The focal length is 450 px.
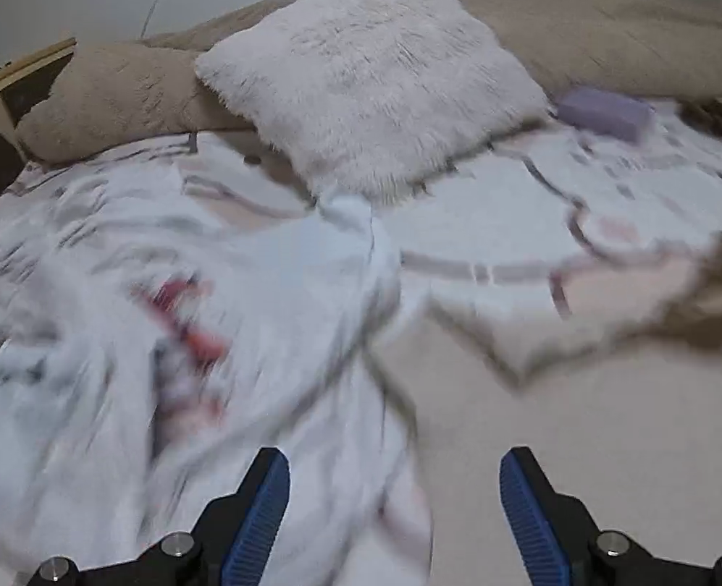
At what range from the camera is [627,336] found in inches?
11.72

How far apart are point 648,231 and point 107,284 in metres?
0.508

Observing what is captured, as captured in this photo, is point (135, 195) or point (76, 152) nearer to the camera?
point (135, 195)

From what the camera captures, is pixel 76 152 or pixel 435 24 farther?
pixel 76 152

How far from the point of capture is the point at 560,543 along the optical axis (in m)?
0.062

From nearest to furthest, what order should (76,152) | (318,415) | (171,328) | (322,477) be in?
(322,477)
(318,415)
(171,328)
(76,152)

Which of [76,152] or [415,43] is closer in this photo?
[415,43]

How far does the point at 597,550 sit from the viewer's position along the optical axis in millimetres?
58

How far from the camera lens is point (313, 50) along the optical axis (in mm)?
488

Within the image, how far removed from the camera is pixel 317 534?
8.47 inches

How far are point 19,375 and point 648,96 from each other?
1.000 metres

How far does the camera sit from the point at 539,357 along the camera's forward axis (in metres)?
0.303

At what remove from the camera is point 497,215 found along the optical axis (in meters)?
0.440

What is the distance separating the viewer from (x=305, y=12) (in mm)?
503

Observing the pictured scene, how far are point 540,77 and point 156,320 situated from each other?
0.657 metres

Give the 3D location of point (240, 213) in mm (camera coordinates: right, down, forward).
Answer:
(-130, -86, 461)

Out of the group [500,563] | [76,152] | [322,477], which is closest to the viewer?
[500,563]

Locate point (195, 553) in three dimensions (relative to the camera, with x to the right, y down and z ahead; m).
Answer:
(-0.033, 0.050, 0.072)

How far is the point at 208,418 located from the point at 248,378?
0.044 metres

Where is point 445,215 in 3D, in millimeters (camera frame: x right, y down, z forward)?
(87, -82, 455)

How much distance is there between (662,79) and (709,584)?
2.919 ft

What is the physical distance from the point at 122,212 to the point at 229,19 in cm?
53.6

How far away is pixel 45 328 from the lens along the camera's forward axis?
0.325 meters
